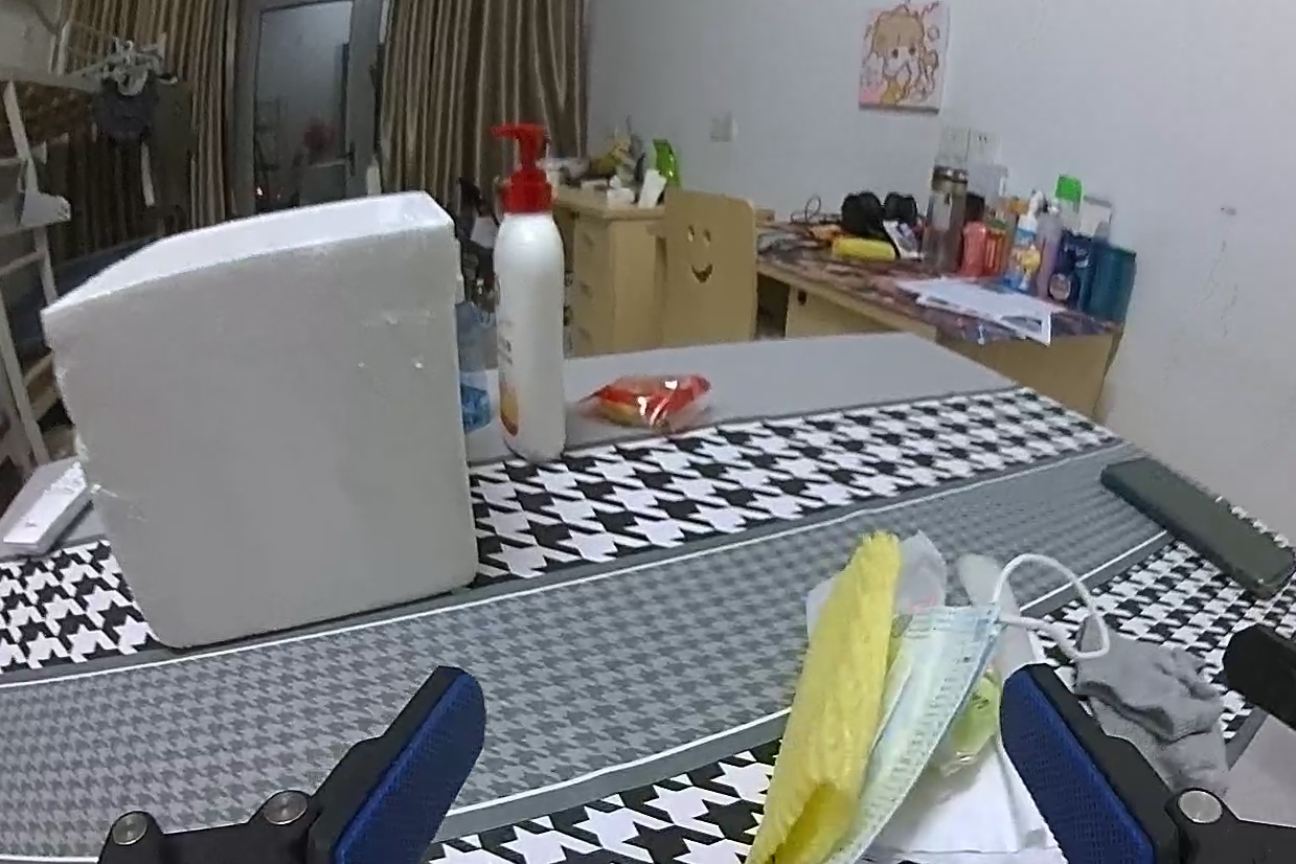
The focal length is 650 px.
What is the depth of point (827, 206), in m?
1.743
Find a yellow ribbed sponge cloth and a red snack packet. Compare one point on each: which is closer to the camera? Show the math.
Yellow ribbed sponge cloth: at (814, 782), depth: about 13.9 cm
Red snack packet: at (639, 401), depth: about 42.5 cm
Depths: 13.9 < 42.5
Answer: yellow ribbed sponge cloth
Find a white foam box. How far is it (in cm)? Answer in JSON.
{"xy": [255, 377], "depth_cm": 17.9}
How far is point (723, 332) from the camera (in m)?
1.235
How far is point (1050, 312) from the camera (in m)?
0.977
